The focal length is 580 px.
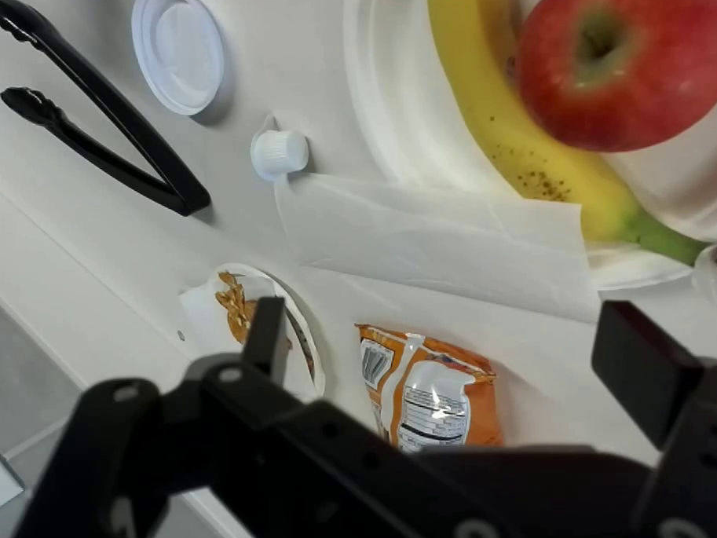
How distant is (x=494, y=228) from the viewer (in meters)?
0.30

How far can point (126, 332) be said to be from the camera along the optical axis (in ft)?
2.25

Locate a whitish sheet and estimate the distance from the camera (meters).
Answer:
[437,242], 0.339 meters

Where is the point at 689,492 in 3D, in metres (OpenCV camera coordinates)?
(0.043, 0.029, 0.078)

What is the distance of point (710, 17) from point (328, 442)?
0.623ft

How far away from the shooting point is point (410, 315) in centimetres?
40.3

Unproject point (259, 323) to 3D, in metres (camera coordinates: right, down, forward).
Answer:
(-0.024, 0.013, 0.139)

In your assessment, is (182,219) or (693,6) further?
(182,219)

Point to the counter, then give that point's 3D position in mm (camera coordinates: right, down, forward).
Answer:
[291, 54], at (-43, -138, 368)

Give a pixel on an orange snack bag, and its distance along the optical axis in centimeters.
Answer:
(433, 387), 35.0 centimeters

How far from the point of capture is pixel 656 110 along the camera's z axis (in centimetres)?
19.8

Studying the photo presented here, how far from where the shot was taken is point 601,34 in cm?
20.3

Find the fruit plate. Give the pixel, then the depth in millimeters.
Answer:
[374,93], 327 millimeters

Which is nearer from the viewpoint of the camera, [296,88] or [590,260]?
[590,260]

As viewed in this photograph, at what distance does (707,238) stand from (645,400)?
15.4 centimetres

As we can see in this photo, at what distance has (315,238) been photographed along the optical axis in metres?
0.42

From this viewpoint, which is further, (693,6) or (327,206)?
(327,206)

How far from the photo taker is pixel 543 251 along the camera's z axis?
28.9cm

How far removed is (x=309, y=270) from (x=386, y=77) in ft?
0.59

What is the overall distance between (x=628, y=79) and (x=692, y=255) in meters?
0.10

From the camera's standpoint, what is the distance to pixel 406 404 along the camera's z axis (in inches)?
14.31
